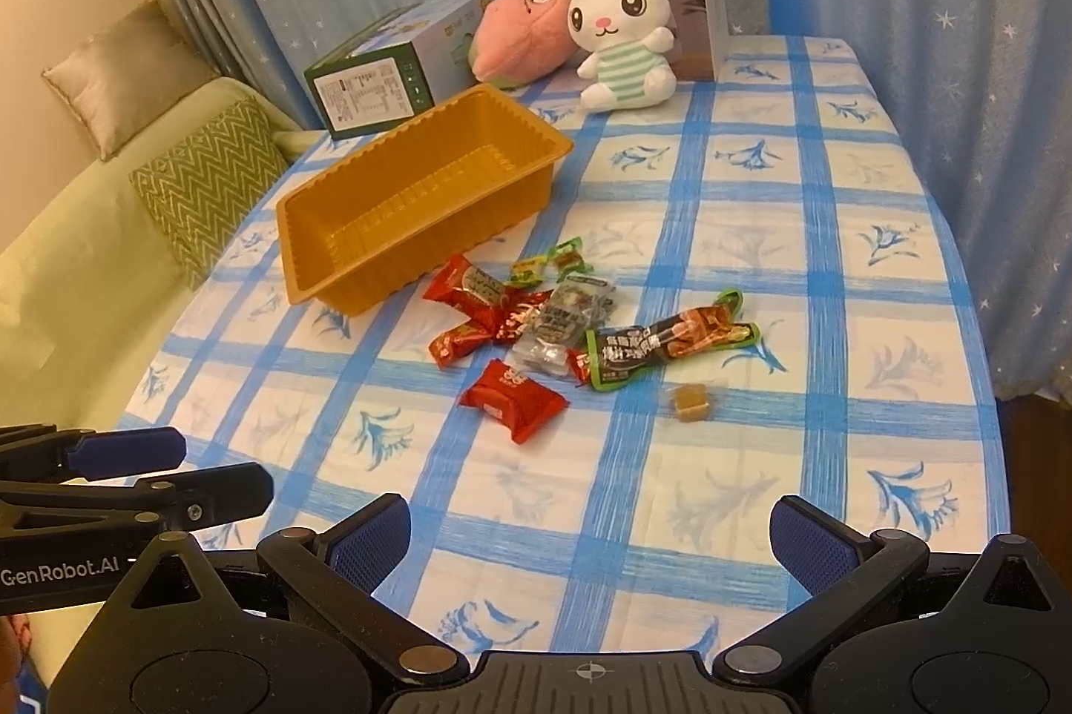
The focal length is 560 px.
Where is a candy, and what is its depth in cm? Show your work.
Position in the image: (507, 394)
Opposite edges: (479, 378), (544, 423)
Apparent span = sqrt((544 - 479)^2 + (423 - 378)^2) = 79 px
True span: about 5.2 cm
Distance = focal length * true span / apparent span = 560 * 5.2 / 79 = 36.9 cm
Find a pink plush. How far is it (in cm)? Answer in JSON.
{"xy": [523, 39], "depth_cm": 62.2}
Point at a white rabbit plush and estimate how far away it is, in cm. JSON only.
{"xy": [618, 19], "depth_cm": 51.0}
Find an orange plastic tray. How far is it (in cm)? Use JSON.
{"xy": [465, 170], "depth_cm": 57.3}
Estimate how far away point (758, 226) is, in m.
0.434
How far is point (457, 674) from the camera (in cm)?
5.5
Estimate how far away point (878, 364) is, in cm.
33.3
